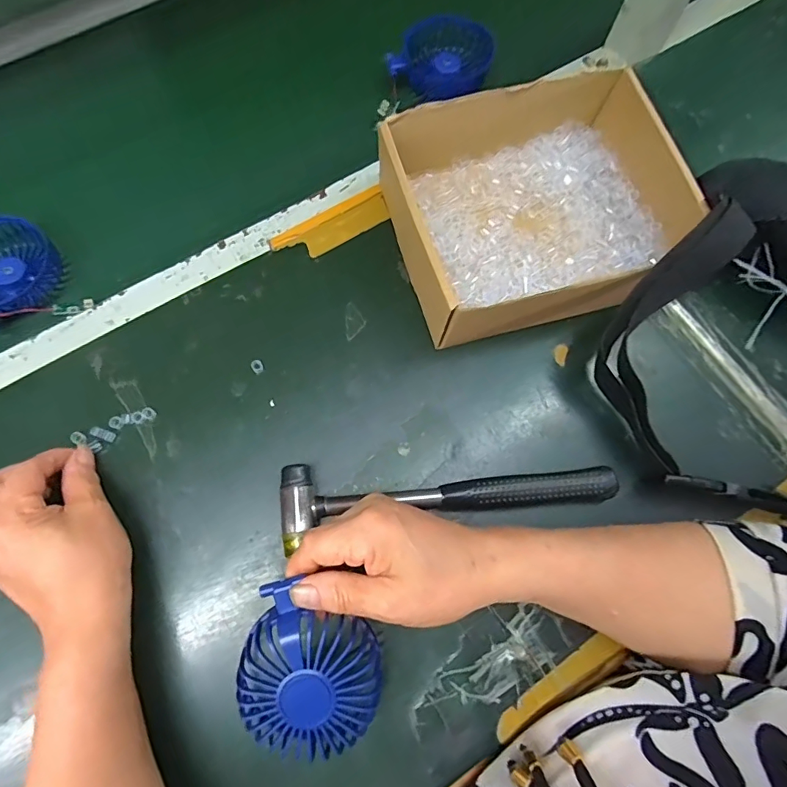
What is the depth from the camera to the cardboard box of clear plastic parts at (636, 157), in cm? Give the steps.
Edge pixels: (396, 238), (687, 165)
Real size across the view ≈ 24.1 cm
Size in the image = √((687 − 396)² + (238 − 165)²) = 300 px
Focal length ≈ 470 px
Distance from the camera = focal length × real size / size in the image = 470 × 24.1 / 300 = 37.8 cm
